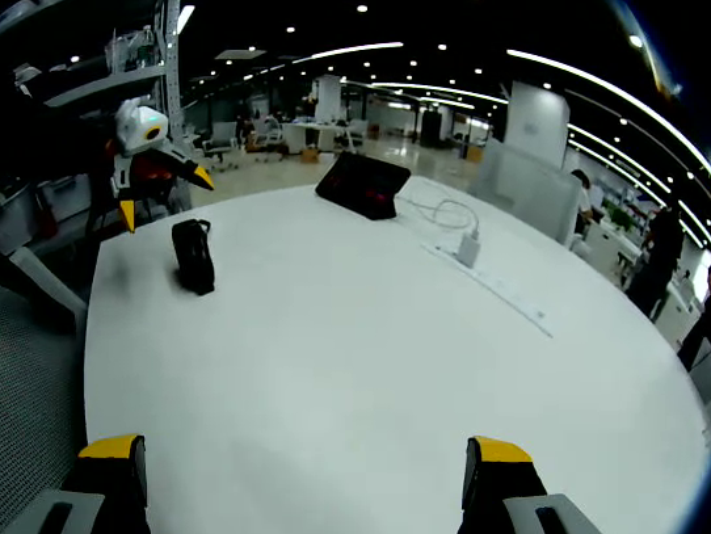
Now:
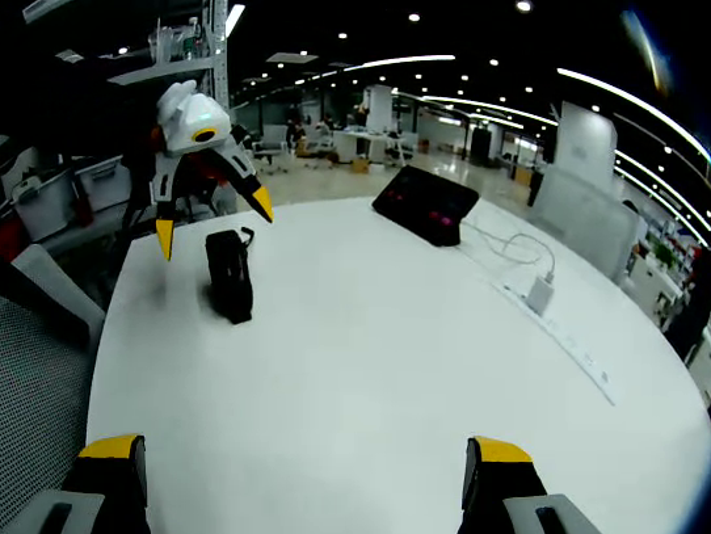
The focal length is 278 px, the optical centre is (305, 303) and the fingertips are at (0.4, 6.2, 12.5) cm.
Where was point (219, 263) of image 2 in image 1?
[184, 244]
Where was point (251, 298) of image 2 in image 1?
[213, 273]
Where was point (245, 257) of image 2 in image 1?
[206, 240]
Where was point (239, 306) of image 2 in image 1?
[203, 280]
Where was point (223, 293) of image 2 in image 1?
[189, 270]
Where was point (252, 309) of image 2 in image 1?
[214, 282]
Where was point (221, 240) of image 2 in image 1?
[184, 228]
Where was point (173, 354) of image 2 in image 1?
[151, 337]
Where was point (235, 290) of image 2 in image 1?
[199, 268]
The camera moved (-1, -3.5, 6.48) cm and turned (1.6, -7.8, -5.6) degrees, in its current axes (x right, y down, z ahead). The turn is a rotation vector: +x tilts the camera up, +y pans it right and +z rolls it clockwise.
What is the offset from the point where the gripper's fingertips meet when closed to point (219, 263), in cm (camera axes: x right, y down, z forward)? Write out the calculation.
Same point in image 1: (184, 244)
Lens distortion: too large to triangulate
Depth ≈ 31.4 cm
Right of the camera ≈ -10.1 cm
Down from the camera ≈ -4.8 cm
From the fingertips = (right, down, depth) - fingertips = (-10.1, -4.8, 31.4) - (0.4, 6.2, 12.5) = (-10.5, -11.0, 18.9) cm
Would closing now pinch that exact spot? no
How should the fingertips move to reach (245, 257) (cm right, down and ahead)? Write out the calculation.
Same point in image 1: (206, 240)
Lens distortion: too large to triangulate
Depth ≈ 32.7 cm
Right of the camera ≈ -7.2 cm
Down from the camera ≈ -5.5 cm
From the fingertips = (right, down, depth) - fingertips = (-7.2, -5.5, 32.7) - (0.4, 6.2, 12.5) = (-7.6, -11.7, 20.2) cm
Would closing now pinch that exact spot? no
